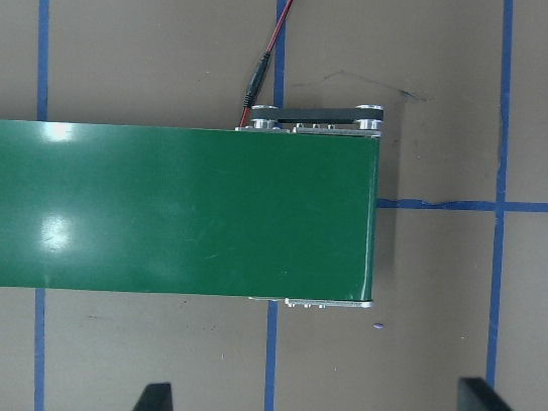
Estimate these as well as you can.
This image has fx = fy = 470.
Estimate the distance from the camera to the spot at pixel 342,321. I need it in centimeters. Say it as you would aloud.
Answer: forty-nine centimetres
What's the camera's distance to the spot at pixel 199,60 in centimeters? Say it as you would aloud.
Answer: forty-eight centimetres
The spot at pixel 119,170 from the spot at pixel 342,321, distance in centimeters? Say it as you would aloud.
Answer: twenty-seven centimetres
